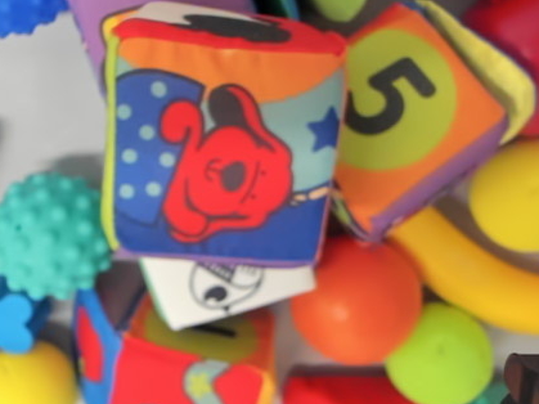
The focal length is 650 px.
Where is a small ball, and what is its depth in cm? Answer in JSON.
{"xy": [533, 193], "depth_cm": 33.1}
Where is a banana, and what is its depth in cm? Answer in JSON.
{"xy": [513, 299], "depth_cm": 37.0}
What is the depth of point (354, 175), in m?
0.284
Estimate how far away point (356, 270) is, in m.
0.339
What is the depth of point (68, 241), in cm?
33.5
